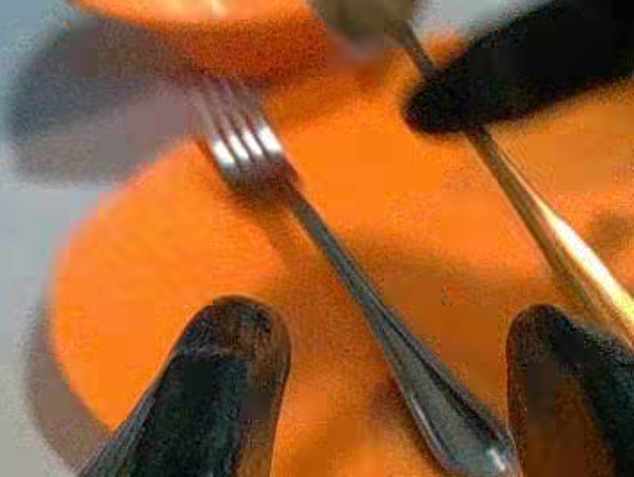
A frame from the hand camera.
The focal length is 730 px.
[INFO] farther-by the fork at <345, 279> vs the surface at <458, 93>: 3cm
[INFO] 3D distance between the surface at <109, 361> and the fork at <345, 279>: 8cm
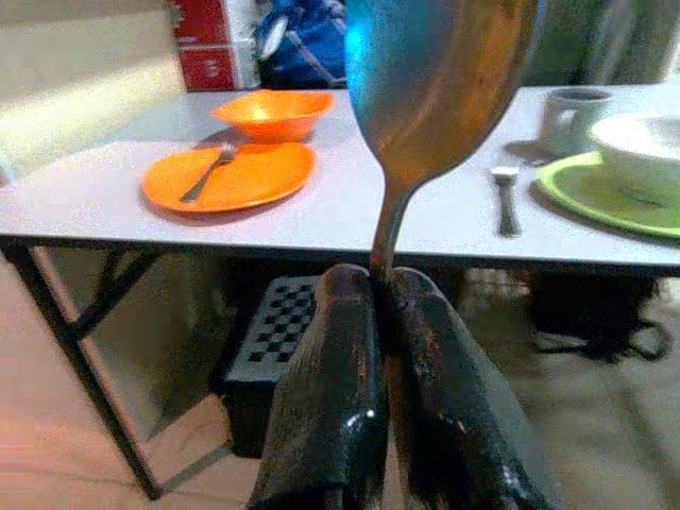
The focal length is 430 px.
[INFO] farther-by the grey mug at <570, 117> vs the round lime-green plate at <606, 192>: 8cm
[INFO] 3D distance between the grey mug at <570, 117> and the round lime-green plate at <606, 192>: 13cm
